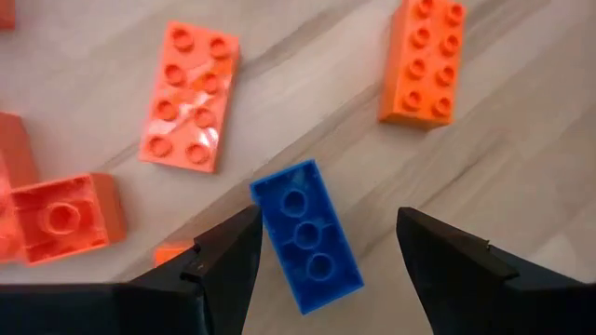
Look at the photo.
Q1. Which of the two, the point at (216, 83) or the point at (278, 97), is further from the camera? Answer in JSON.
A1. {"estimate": "point at (278, 97)"}

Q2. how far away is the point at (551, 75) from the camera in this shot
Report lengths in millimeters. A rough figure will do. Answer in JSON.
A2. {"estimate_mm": 189}

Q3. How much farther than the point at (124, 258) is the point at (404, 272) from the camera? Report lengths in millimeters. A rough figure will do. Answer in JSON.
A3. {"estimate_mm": 23}

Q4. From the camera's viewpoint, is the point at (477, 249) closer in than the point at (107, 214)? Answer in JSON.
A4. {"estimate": true}

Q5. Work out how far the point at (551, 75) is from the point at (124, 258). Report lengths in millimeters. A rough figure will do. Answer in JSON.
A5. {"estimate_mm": 270}

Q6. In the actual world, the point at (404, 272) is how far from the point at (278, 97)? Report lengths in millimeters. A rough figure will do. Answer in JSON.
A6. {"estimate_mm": 120}

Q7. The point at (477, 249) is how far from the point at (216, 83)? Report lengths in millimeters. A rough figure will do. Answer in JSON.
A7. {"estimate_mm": 118}

